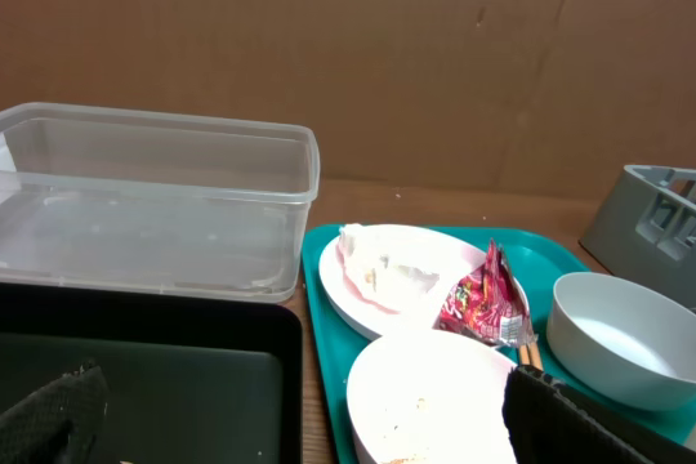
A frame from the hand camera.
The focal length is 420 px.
the bowl at x=633, y=343 forward distance from tips along the approach axis = 21 centimetres
the bowl at x=633, y=343 lateral side vs the fingertips = right
